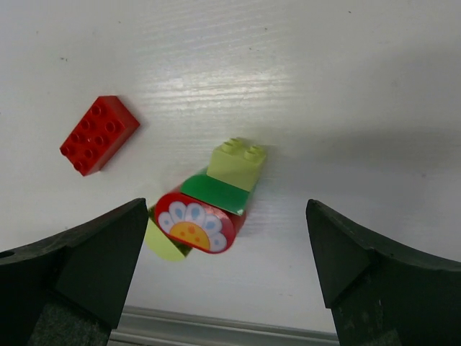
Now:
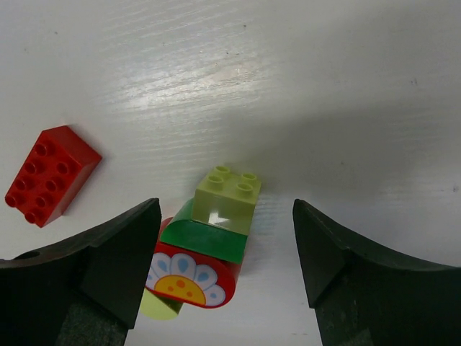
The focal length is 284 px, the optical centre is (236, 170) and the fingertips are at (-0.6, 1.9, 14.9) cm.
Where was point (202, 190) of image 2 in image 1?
[217, 152]
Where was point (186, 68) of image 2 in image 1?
[216, 58]
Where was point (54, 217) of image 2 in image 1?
[95, 169]
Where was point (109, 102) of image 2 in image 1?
[152, 80]
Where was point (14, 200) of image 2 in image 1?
[67, 151]
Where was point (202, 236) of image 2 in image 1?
[213, 190]
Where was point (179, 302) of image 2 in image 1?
[188, 246]
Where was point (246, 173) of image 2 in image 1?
[255, 146]
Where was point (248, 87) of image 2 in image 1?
[264, 77]
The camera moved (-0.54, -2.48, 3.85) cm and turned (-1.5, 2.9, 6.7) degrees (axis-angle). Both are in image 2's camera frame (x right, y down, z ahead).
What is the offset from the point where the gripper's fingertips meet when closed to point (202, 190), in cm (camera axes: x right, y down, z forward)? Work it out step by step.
Match in image 1: (217, 152)
Lens distortion: small
Without the rotation = (217, 152) rotated by (1.5, -2.9, -6.7) degrees = (200, 148)
Shift in y = 148 - 190 = -42 px
Pixels from centre = 148 - 170 = -22 px
Depth = (focal length * move down - pixels from centre * move ahead) / shift = (284 * (-2.48) - (-22) * 3.85) / (-42) = (-704.32 - (-84.7)) / (-42) = -619.62 / (-42) = 14.8 cm
Right of the camera = (x - centre x) * depth / focal length = (202 - 236) * 14.8 / 284 = -1.8 cm
Down from the camera = (y - centre y) * depth / focal length = (190 - 170) * 14.8 / 284 = 1.0 cm
From the fingertips = (right, down, depth) - fingertips = (-1.8, 1.0, 14.8) - (-0.6, 1.9, 14.9) = (-1.2, -0.9, -0.1) cm
Between the fingers? maybe
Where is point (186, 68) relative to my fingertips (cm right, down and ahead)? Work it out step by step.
Match in image 1: (216, 58)
Lens distortion: small, but the point shifts too little to triangulate reliably
Estimated depth: about 15.5 cm
Right of the camera = (x - centre x) * depth / focal length = (186 - 236) * 15.5 / 284 = -2.7 cm
Down from the camera = (y - centre y) * depth / focal length = (68 - 170) * 15.5 / 284 = -5.6 cm
From the fingertips = (right, down, depth) - fingertips = (-2.7, -5.6, 15.5) - (-0.6, 1.9, 14.9) = (-2.1, -7.5, 0.6) cm
Between the fingers? no
